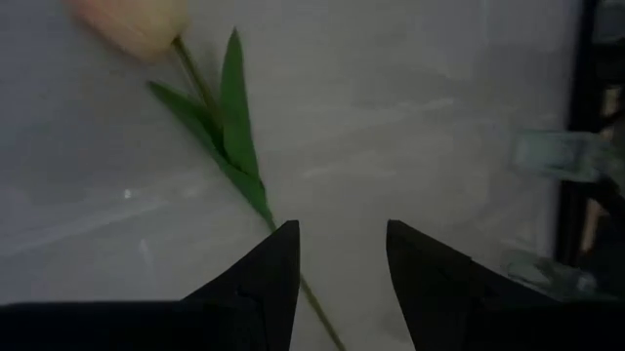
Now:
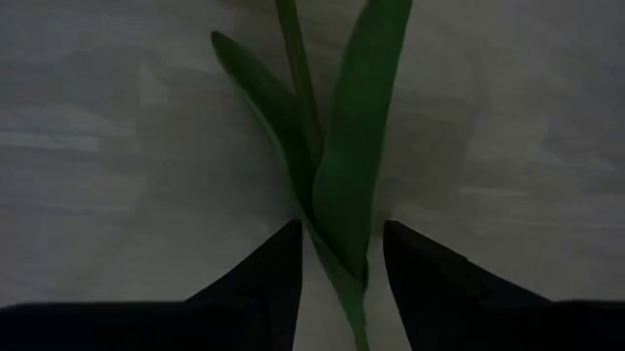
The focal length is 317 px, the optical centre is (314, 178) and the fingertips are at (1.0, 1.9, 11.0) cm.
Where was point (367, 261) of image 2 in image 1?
[260, 178]
